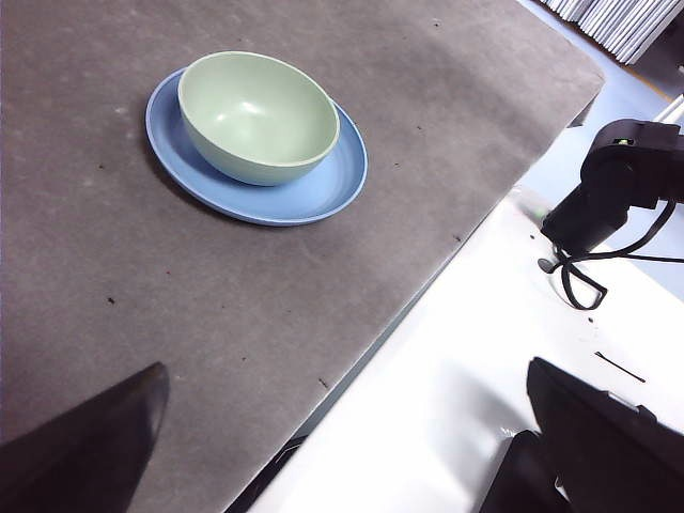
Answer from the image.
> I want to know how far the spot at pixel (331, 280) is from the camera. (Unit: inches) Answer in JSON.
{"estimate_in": 16.3}
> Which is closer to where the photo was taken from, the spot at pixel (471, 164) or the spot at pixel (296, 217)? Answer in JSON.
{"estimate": "spot at pixel (296, 217)"}
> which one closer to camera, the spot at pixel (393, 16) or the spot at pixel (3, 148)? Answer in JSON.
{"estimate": "spot at pixel (3, 148)"}
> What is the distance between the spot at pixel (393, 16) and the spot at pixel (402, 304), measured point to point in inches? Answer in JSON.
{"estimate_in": 19.5}
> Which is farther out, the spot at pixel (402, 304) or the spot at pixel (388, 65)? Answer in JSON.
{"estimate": "spot at pixel (388, 65)"}
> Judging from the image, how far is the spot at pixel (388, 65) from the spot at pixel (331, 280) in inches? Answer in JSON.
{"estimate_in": 14.2}
